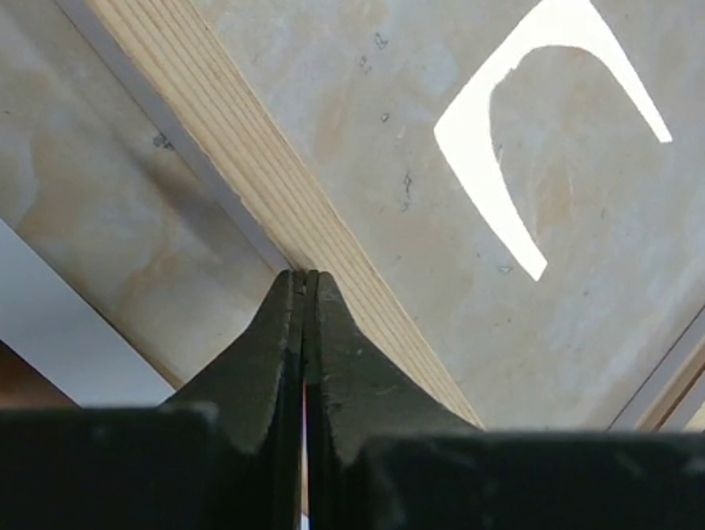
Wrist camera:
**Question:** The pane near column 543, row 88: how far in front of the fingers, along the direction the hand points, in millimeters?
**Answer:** 74 mm.

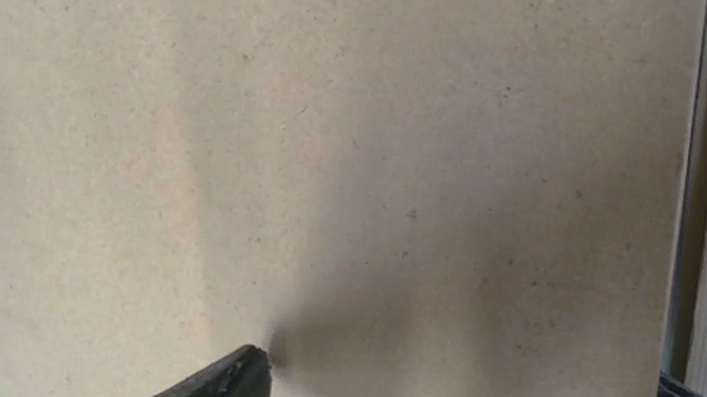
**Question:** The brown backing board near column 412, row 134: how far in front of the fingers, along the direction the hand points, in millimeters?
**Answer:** 36 mm.

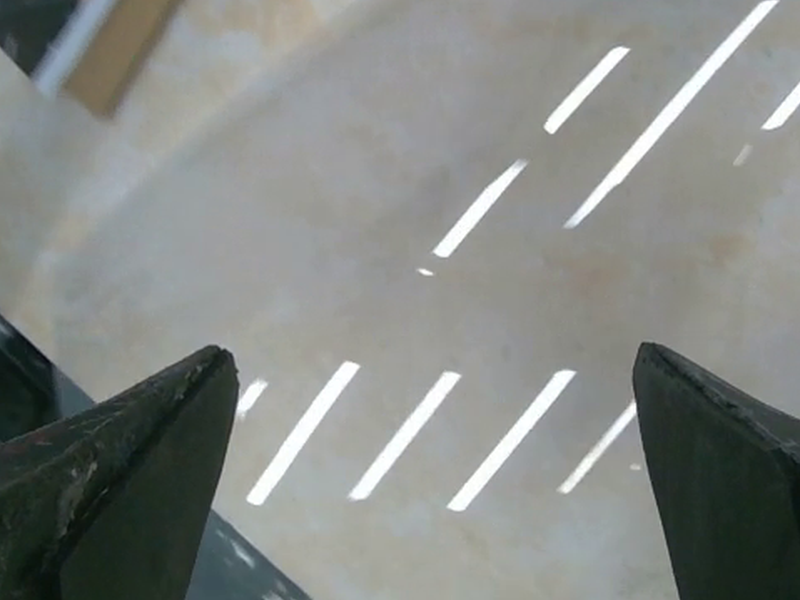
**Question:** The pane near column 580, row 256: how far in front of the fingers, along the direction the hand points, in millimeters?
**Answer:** 98 mm.

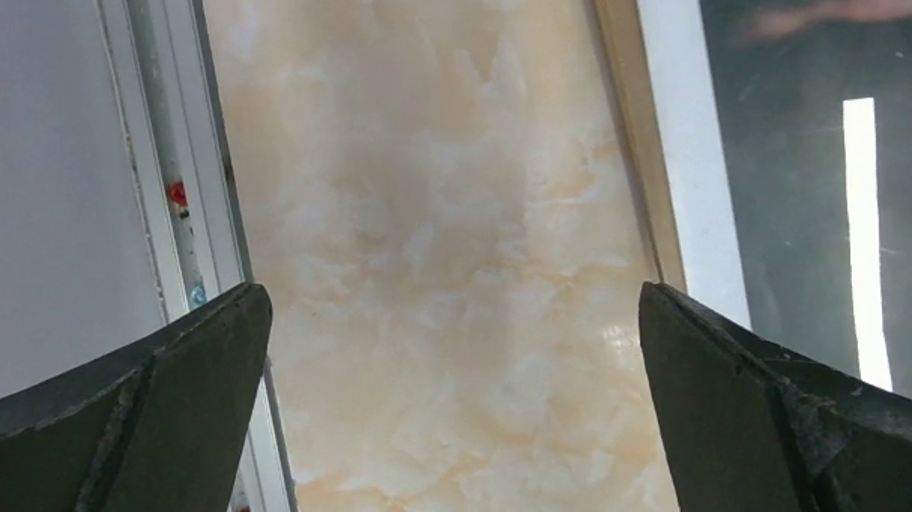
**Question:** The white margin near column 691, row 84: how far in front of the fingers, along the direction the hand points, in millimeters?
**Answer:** 66 mm.

